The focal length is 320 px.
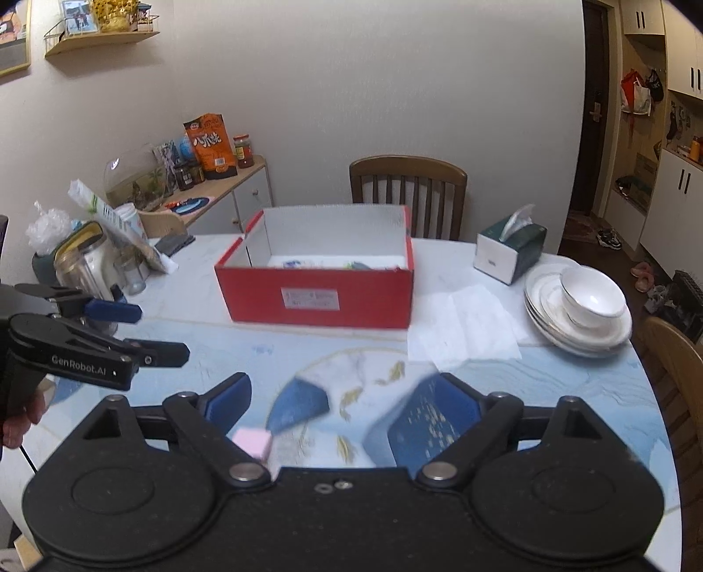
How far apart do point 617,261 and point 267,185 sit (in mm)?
2511

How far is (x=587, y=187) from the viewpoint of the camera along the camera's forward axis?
7.604 feet

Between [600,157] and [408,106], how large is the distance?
2451 millimetres

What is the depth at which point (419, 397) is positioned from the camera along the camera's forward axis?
0.384m

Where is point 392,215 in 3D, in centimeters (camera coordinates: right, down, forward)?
(8.8, -15.5, 58.1)

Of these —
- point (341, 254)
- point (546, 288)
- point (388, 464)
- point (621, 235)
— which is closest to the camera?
point (388, 464)

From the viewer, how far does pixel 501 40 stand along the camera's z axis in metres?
0.782

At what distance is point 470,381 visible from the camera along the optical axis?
394 millimetres

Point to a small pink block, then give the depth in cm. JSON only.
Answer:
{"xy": [253, 442], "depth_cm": 33.6}

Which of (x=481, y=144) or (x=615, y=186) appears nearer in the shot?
(x=481, y=144)

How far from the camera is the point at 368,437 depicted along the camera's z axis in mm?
348

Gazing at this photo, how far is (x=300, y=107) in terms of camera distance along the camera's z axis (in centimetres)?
110.8

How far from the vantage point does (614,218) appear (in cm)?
208.6

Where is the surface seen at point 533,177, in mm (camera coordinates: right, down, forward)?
(756, -494, 1085)

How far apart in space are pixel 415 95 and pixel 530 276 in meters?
0.885

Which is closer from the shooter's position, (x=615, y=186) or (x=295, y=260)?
(x=295, y=260)

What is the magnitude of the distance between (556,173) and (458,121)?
460 mm

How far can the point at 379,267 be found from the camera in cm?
60.8
